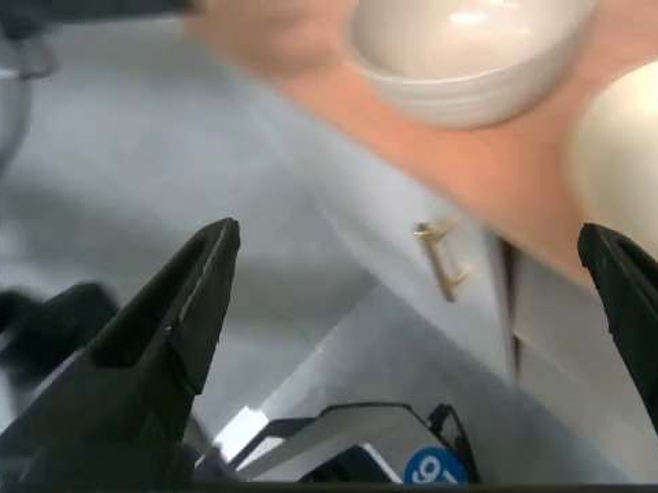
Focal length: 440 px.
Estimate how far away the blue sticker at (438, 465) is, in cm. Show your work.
True span: about 9.0 cm
Edge pixels: (406, 465), (462, 465)
Span in pixels = 462 - 406 = 56 px
Depth = focal length * true span / span in pixels = 440 * 9.0 / 56 = 70.7 cm
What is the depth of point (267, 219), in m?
0.87
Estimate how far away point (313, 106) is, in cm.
40.4
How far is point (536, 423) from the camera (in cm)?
89.1
